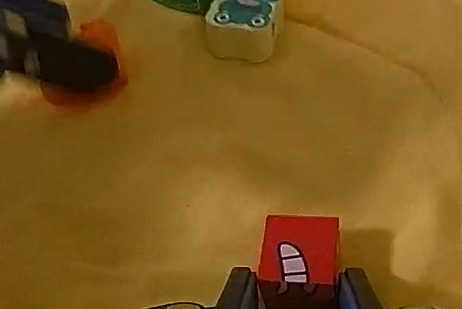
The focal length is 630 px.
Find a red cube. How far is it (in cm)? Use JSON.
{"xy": [302, 248], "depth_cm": 14.2}
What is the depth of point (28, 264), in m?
0.166
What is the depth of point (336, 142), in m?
0.192
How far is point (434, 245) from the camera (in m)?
0.170
